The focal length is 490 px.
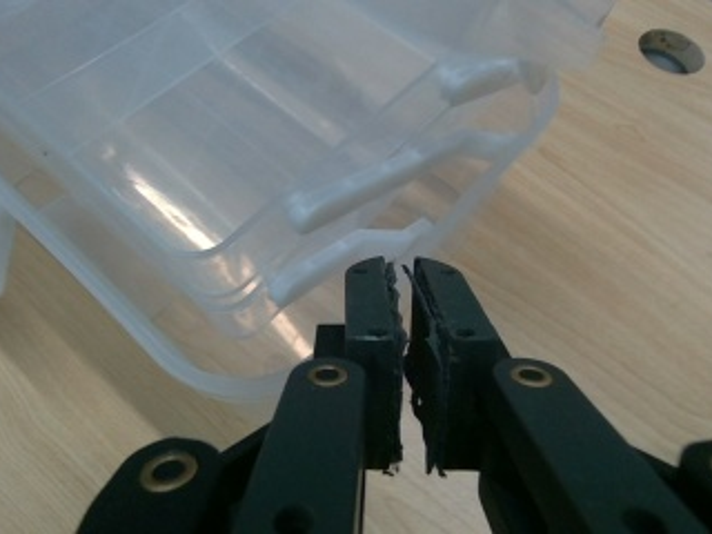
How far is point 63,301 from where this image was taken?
0.244 m

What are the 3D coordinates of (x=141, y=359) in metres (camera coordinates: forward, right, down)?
(0.233, -0.104, 0.045)

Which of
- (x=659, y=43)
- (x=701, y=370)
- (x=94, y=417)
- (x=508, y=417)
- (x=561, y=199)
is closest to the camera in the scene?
(x=508, y=417)

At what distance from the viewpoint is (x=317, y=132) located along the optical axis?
0.282m

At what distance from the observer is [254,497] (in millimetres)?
49

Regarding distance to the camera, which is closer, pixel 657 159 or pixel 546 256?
pixel 546 256

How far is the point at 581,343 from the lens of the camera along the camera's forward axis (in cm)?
25.2

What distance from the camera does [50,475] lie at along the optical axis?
0.683 feet

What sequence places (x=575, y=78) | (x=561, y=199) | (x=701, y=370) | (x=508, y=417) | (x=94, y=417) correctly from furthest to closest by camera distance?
(x=575, y=78), (x=561, y=199), (x=701, y=370), (x=94, y=417), (x=508, y=417)

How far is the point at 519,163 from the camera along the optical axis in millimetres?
304

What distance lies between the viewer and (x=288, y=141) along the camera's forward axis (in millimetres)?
278

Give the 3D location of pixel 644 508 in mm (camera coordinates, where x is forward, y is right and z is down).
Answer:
(48, 29, 24)

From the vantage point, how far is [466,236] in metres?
0.276

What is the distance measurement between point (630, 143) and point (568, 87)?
58mm

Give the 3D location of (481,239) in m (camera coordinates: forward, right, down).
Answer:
(0.277, 0.072, -0.016)

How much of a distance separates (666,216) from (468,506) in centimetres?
21.0

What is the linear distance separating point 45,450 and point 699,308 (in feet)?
1.106

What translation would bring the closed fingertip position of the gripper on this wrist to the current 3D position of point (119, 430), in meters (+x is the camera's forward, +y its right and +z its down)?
(0.106, -0.116, 0.068)

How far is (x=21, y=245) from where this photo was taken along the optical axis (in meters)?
0.256

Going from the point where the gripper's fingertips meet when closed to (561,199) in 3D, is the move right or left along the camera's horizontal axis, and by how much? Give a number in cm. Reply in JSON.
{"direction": "right", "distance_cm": 11.6}

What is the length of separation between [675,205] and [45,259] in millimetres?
365

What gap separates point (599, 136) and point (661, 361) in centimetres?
15.2

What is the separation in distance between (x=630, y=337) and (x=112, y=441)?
0.261 meters

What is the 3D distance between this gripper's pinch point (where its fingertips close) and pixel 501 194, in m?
0.202

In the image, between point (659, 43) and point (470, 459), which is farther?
point (659, 43)

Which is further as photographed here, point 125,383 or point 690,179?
point 690,179

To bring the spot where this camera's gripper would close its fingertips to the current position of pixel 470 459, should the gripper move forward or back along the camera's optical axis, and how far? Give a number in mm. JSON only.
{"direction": "back", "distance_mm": 33}
